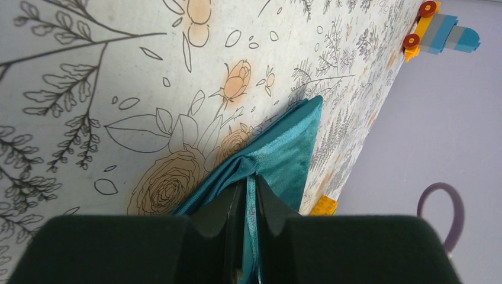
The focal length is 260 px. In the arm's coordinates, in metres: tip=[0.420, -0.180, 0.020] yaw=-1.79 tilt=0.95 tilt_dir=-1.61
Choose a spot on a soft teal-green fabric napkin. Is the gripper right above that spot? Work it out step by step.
Soft teal-green fabric napkin: pixel (276, 155)
Going straight down, the gripper lands at: (237, 170)
Error right in the picture ≈ 0.029 m
Error up in the picture ≈ -0.004 m
Picture right, in the arm's axes = (cos(yaw), sin(yaw)) = (cos(-1.79), sin(-1.79)) = (-0.217, -0.976)
Picture up, in the arm's axes = (-sin(yaw), cos(yaw)) = (0.976, -0.217)
Move = error right · picture right + error up · picture up = 0.029 · (-0.217, -0.976) + (-0.004) · (0.976, -0.217) = (-0.010, -0.027) m
New position = tip + move = (0.420, -0.180) + (-0.010, -0.027) = (0.410, -0.207) m
Distance to move = √((-0.010)² + (-0.027)²) = 0.029 m
Lined up (within 0.02 m)? 0.029 ≥ 0.02, so no
